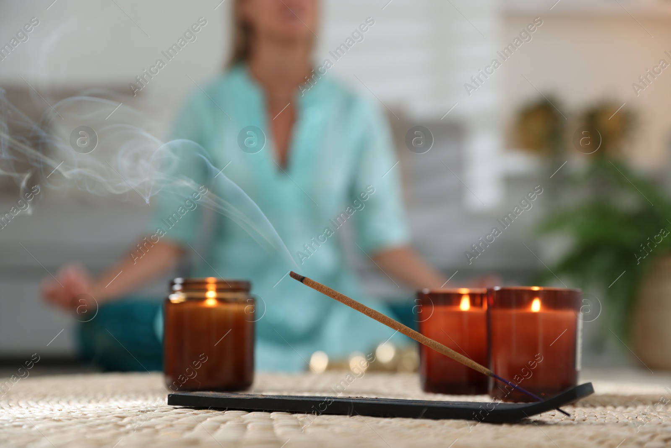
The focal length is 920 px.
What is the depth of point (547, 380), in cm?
58.4
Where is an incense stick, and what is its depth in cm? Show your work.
Location: (408, 331)
Edge pixels: (289, 273), (569, 416)
Size in pixels = sqrt((569 - 289)**2 + (416 - 273)**2) = 314 px
Real size ~ 18.9 cm
Depth = focal length * real size / size in pixels = 920 * 18.9 / 314 = 55.4 cm
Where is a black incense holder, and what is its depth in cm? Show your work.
Location: (379, 406)
Edge pixels: (167, 403), (590, 393)
Size in pixels = sqrt((590 - 167)**2 + (403 - 393)**2) = 423 px
Real size ~ 23.5 cm
Depth = focal length * real size / size in pixels = 920 * 23.5 / 423 = 51.1 cm
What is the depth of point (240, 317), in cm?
65.3
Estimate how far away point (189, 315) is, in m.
0.647
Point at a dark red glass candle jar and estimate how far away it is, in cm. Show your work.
Location: (534, 340)
Edge pixels: (529, 400), (537, 286)
Size in pixels = sqrt((537 - 529)**2 + (400 - 286)**2) = 114 px
Real size ~ 7.3 cm
Depth = focal length * real size / size in pixels = 920 * 7.3 / 114 = 58.9 cm
